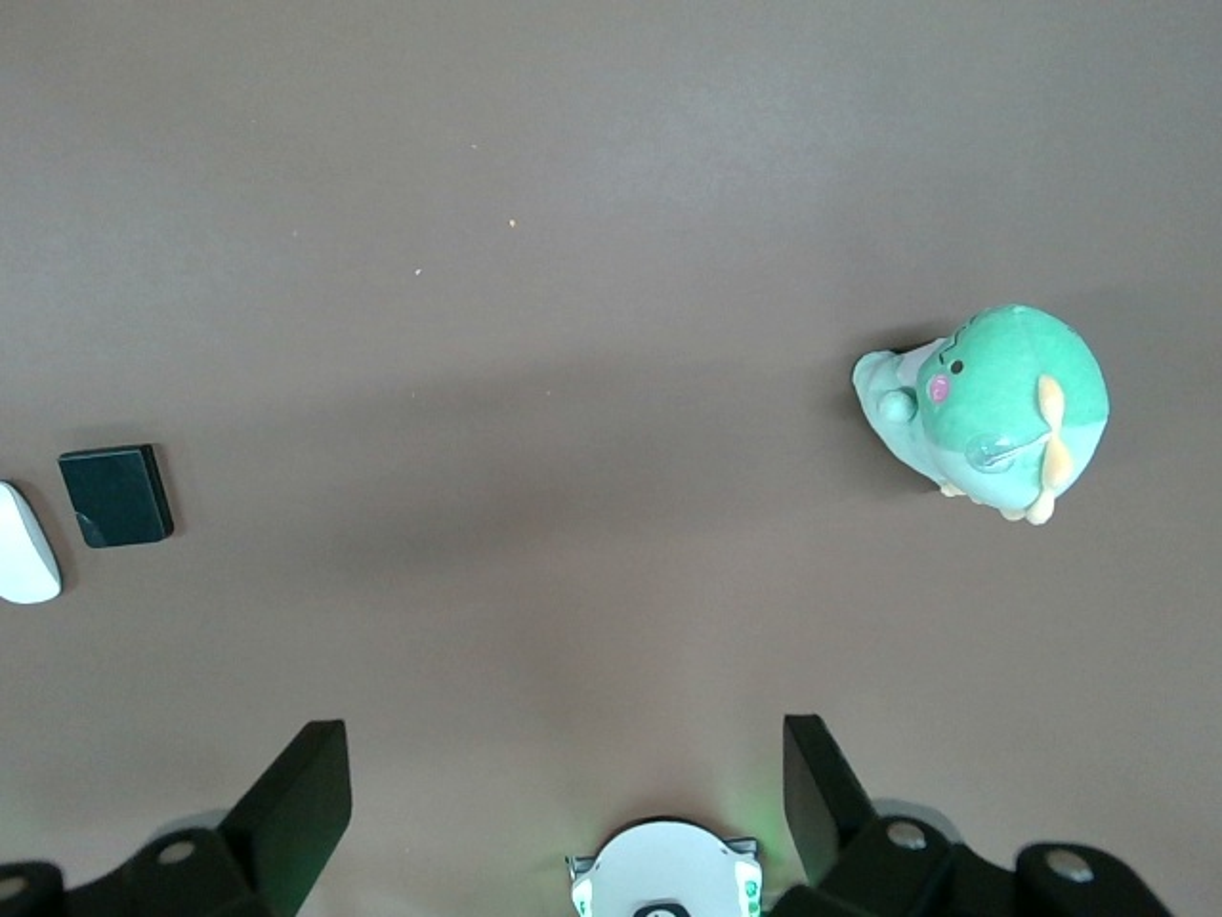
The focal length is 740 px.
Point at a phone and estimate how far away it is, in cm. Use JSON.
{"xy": [117, 497], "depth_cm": 61.1}
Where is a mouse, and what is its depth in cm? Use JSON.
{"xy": [25, 543], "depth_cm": 62.7}
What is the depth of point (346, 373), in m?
0.594
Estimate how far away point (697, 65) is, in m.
0.524
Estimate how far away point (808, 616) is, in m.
0.646
